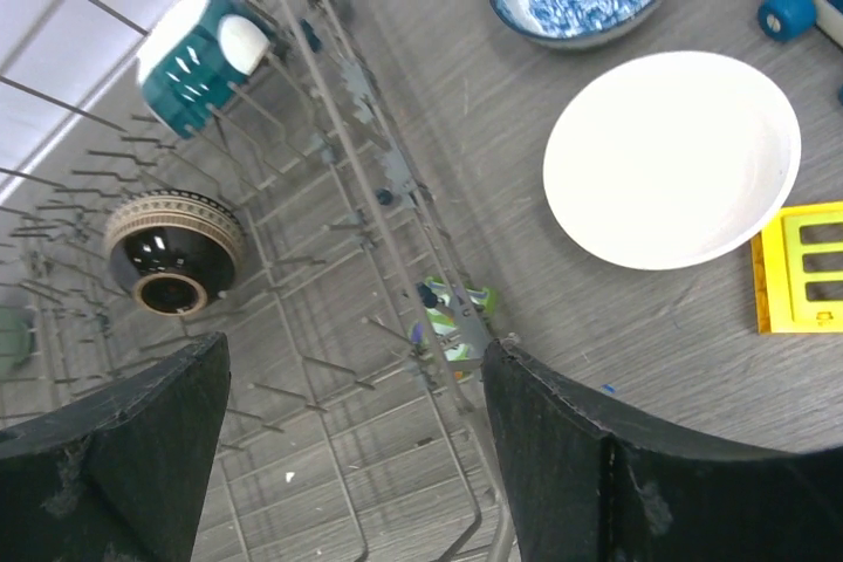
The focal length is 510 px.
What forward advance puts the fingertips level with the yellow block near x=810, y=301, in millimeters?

Approximately 70 mm.

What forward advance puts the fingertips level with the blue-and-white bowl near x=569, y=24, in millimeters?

Approximately 271 mm.

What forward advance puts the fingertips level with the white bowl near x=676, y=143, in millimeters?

Approximately 151 mm.

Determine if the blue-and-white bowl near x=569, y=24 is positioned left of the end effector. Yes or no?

No.

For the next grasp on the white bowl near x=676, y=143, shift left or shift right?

Easy: right.

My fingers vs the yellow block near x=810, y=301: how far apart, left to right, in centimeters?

My estimate is 22.2 cm to the right.

